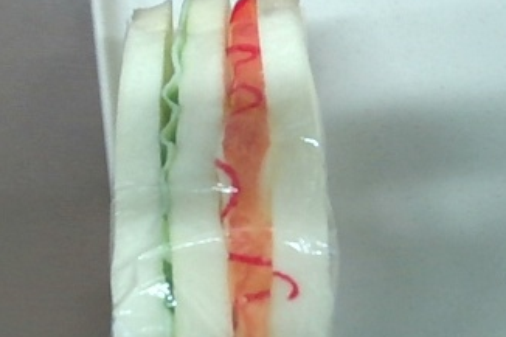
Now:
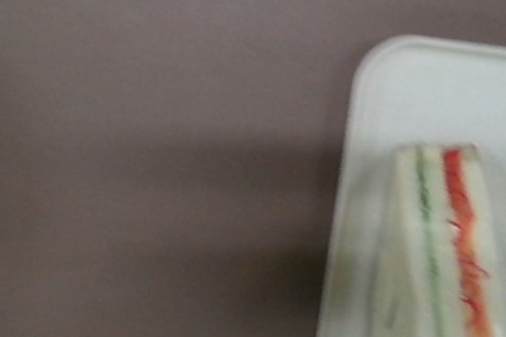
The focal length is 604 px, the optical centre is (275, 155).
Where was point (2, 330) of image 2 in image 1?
out of view
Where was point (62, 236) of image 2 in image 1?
out of view
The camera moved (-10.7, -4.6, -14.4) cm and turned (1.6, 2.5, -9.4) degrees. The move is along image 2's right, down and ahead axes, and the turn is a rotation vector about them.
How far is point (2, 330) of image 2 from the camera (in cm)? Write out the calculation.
Match in image 1: out of view, so can't triangulate
Depth ≈ 39.4 cm
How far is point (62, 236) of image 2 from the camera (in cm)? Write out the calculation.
Match in image 1: out of view, so can't triangulate
Depth ≈ 38.4 cm
